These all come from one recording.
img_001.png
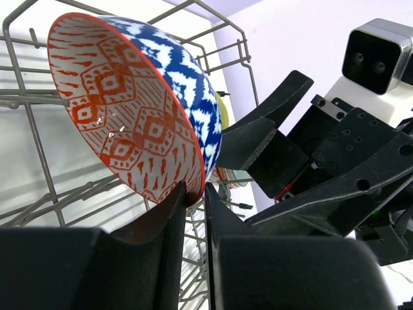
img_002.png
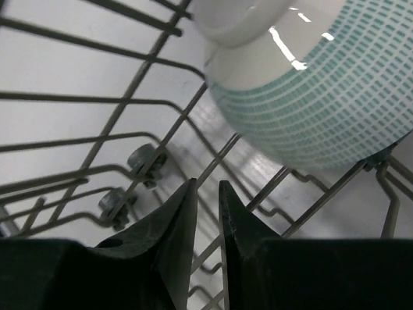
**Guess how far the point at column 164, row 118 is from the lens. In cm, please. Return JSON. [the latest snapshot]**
{"result_cm": 25.8}

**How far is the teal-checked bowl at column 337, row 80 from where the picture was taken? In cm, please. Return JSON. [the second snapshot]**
{"result_cm": 9.2}

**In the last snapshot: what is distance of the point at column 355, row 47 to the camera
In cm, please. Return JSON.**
{"result_cm": 8.8}

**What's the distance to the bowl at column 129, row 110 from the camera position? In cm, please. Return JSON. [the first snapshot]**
{"result_cm": 18.9}

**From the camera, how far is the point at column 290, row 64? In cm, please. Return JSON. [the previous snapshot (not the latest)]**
{"result_cm": 66.0}

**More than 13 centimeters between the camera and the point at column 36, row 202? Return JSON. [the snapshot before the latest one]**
{"result": true}

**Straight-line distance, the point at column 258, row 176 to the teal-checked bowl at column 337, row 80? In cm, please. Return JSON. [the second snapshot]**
{"result_cm": 13.4}

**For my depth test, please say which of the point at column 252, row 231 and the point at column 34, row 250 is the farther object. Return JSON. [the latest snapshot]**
{"result": "point at column 252, row 231"}

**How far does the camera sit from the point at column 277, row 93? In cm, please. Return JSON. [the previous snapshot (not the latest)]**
{"result_cm": 21.7}

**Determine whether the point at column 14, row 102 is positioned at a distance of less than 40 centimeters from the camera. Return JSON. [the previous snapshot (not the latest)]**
{"result": true}

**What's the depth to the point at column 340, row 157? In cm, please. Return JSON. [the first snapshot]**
{"result_cm": 19.1}

